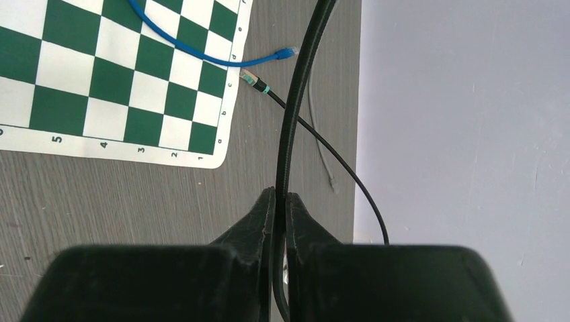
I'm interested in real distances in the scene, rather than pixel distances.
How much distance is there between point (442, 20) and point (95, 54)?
0.56 metres

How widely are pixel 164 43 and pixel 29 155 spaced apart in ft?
0.54

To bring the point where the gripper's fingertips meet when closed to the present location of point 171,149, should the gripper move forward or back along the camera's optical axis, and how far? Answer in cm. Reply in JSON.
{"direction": "forward", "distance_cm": 18.6}

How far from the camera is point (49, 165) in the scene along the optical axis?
0.25 metres

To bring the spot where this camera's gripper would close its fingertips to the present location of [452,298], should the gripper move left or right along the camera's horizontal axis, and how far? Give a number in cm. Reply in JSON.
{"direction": "right", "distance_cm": 2.1}

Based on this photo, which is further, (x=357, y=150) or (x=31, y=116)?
(x=357, y=150)

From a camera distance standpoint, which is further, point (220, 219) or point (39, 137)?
point (220, 219)

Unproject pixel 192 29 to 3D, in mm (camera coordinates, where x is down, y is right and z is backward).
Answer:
(-153, -108, -332)

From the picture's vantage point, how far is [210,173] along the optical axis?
0.38 metres

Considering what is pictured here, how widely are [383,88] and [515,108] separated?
0.24 m

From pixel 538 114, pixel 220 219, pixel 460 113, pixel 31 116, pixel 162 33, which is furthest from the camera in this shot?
pixel 460 113

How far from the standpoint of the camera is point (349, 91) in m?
0.61

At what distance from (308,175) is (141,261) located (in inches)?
20.55

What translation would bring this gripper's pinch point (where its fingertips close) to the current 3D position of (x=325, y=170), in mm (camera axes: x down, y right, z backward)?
(0, 82, -442)

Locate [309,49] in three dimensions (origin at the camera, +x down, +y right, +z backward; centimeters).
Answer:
(-4.4, 0.9, -11.3)

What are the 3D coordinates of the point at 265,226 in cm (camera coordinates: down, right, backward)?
(2.1, -0.7, -9.4)

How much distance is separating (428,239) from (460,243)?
2.49 inches

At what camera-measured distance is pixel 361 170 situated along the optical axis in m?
0.71

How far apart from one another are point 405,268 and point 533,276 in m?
0.68

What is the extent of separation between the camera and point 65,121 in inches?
10.05

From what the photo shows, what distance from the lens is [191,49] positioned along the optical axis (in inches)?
13.06

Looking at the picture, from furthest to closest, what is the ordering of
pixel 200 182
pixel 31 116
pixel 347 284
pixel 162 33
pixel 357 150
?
pixel 357 150
pixel 200 182
pixel 162 33
pixel 31 116
pixel 347 284

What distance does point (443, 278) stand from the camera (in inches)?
1.26

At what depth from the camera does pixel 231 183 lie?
0.41 meters

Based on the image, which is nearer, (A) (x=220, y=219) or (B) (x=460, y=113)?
(A) (x=220, y=219)

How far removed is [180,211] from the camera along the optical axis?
0.36 meters

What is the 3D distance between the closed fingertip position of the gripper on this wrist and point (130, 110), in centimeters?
22.4
